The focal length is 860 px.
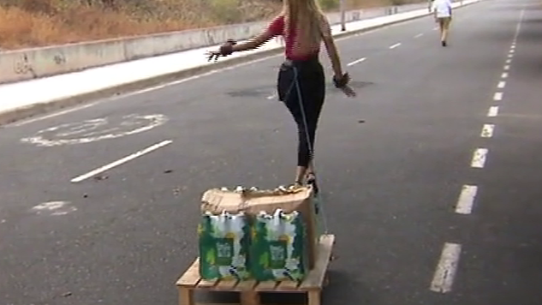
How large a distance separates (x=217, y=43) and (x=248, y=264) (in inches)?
1104

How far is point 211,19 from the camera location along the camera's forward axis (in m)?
38.5

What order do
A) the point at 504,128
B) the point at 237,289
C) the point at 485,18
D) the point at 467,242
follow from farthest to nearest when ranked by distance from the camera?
the point at 485,18
the point at 504,128
the point at 467,242
the point at 237,289

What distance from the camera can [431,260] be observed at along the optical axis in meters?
6.09

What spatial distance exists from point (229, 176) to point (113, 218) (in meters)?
1.84

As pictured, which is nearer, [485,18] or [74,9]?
[74,9]

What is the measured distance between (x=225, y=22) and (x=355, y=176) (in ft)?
103

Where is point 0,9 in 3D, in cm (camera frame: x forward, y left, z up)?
(2541, 817, 431)

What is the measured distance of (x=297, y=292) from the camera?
16.2 ft

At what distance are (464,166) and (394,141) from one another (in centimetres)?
175

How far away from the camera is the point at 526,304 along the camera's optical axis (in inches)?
206

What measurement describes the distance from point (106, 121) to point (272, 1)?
120ft

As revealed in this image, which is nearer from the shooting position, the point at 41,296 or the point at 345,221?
the point at 41,296

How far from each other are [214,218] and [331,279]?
1144 mm

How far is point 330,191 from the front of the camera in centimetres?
820

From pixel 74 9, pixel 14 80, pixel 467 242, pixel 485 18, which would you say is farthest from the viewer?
pixel 485 18

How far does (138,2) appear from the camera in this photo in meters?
34.6

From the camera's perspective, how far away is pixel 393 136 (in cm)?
1129

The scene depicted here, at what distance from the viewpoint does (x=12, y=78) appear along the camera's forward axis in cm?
1981

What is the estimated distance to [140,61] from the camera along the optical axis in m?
25.7

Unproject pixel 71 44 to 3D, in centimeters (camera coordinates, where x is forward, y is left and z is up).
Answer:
(2331, 549, 298)

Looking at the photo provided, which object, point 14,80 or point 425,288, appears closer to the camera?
point 425,288

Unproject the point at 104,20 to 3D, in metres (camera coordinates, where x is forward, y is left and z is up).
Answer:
(29.81, 5.84, 4.65)
